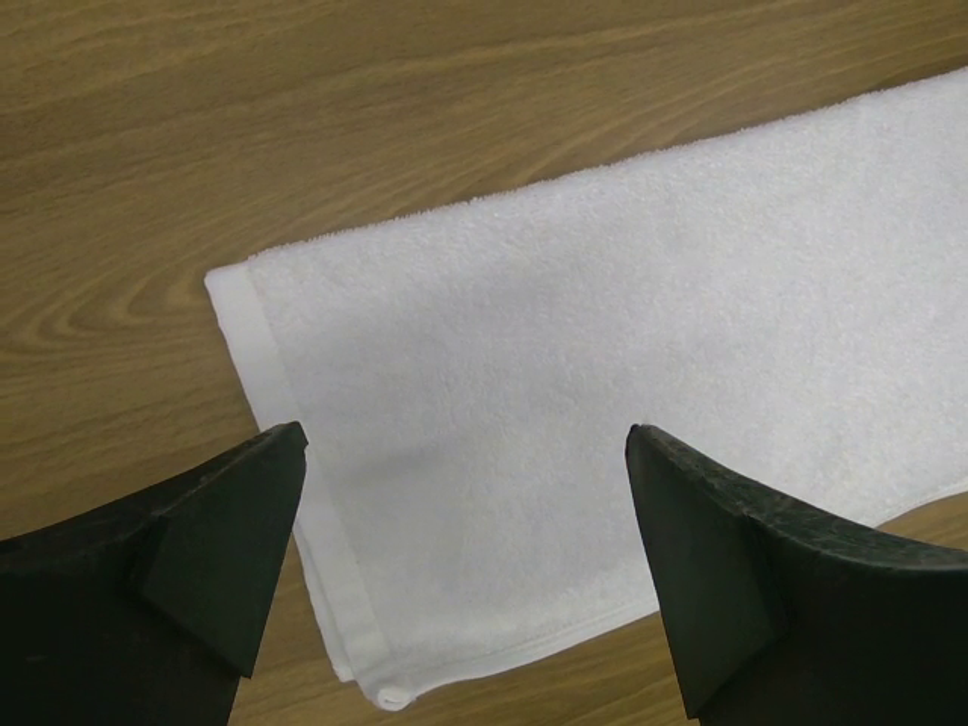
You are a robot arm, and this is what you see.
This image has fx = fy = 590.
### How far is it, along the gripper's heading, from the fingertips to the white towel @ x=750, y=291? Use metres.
The fingertips would come level with the white towel @ x=750, y=291 after a forward move of 0.098 metres.

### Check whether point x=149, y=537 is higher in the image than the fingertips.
No.

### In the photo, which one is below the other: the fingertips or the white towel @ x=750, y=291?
In the photo, the fingertips are below the white towel @ x=750, y=291.

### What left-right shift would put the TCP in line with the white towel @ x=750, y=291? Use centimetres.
The sideways correction needed to align the end effector with the white towel @ x=750, y=291 is 11.5 centimetres to the right.

